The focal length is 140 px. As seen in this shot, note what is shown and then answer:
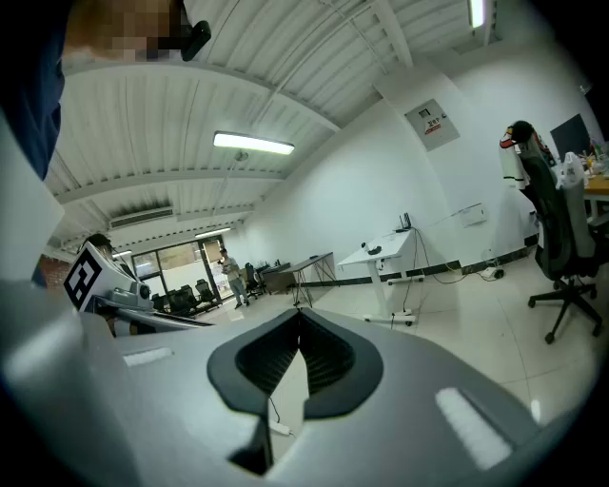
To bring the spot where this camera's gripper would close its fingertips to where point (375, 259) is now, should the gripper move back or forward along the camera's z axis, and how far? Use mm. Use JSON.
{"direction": "forward", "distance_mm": 940}

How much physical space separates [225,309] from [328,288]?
3045 mm

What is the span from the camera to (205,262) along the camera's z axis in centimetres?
444.3

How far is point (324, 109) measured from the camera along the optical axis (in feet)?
5.59

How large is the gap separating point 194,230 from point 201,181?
3.10 m

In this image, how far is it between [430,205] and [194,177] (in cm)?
346.9

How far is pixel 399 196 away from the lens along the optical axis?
68.33 inches

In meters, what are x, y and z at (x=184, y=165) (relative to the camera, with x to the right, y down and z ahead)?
(-1.849, -1.147, 1.684)

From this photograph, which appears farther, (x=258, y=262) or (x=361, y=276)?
(x=258, y=262)

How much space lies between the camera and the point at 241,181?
2880mm

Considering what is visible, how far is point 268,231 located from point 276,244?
0.47m

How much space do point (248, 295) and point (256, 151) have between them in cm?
375.8

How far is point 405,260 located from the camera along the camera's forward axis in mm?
1780

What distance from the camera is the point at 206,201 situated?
118.85 inches

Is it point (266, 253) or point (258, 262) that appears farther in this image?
point (258, 262)

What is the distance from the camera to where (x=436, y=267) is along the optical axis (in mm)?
1509

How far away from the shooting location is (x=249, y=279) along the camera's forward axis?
4.16 meters

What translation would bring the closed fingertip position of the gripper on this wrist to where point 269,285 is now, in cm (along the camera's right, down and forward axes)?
(-92.5, 122.4, 364.8)

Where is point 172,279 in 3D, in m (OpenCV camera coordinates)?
(-4.279, 1.309, 3.624)

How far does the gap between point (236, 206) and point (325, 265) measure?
10.291 ft

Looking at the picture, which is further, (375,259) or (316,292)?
(316,292)

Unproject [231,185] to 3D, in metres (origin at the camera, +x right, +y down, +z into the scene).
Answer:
(-1.586, -1.192, 2.852)

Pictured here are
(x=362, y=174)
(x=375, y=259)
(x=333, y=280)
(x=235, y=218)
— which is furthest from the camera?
(x=235, y=218)

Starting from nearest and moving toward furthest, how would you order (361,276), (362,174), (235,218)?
(362,174) < (361,276) < (235,218)

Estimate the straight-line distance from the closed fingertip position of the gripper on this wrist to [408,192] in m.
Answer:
2.19

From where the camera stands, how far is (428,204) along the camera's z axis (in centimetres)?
148.7

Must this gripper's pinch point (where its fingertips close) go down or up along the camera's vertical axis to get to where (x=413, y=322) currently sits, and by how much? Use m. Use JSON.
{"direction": "down", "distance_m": 0.713}
